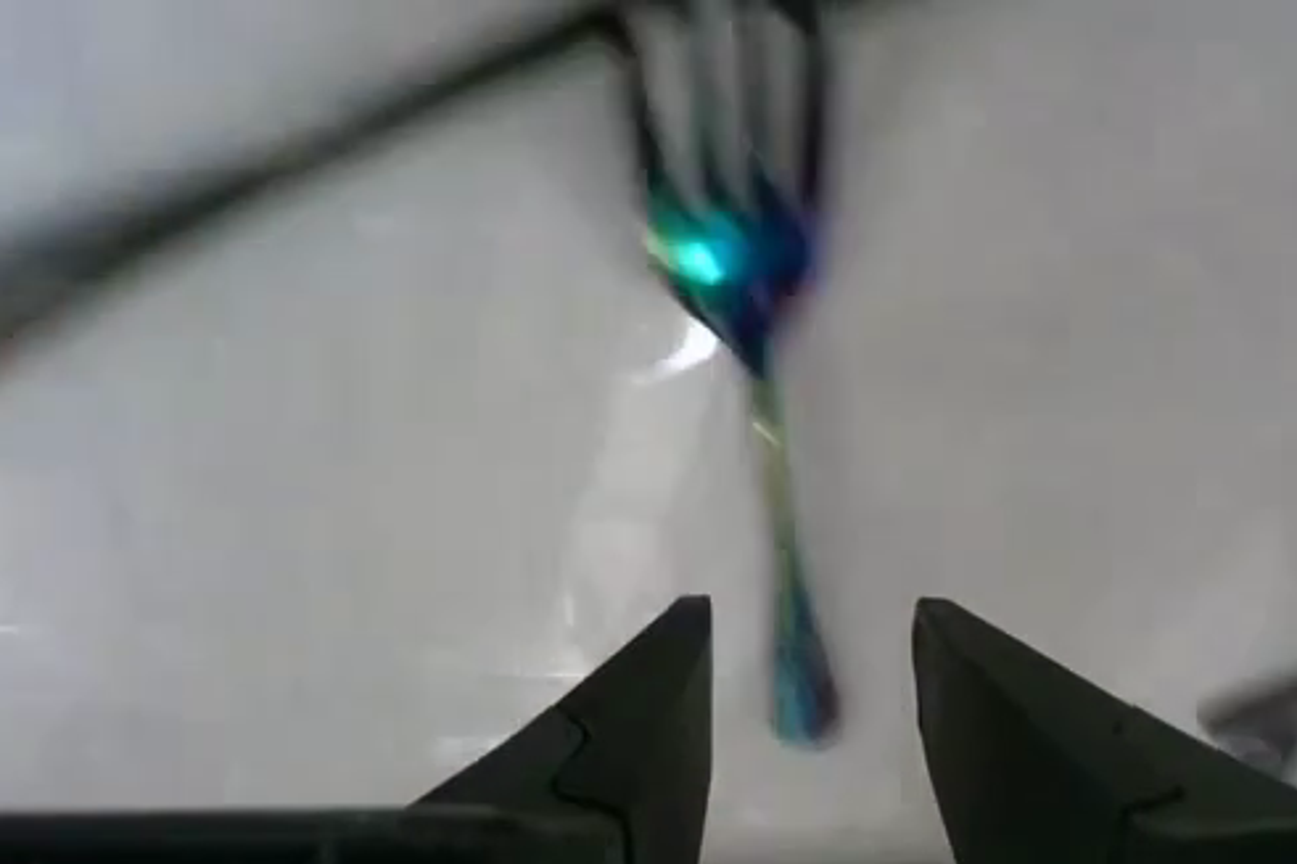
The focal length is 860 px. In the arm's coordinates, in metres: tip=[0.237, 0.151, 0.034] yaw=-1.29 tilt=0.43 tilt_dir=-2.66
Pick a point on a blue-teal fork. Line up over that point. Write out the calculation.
Blue-teal fork: at (759, 397)
Going straight down, the gripper lands at: (779, 431)
Gap right in the picture: about -0.003 m
Gap up in the picture: about 0.007 m
Picture right, in the arm's axes = (cos(yaw), sin(yaw)) = (cos(-1.29), sin(-1.29)) = (0.277, -0.961)
Picture up, in the arm's axes = (-sin(yaw), cos(yaw)) = (0.961, 0.277)
Move = gap right * picture right + gap up * picture up = -0.003 * (0.277, -0.961) + 0.007 * (0.961, 0.277) = (0.006, 0.005) m
New position = tip + move = (0.237, 0.151) + (0.006, 0.005) = (0.243, 0.156) m
Distance to move = sqrt(0.006^2 + 0.005^2) = 0.008 m
Lined up to begin with (within 0.02 m)? 0.008 < 0.02, so yes
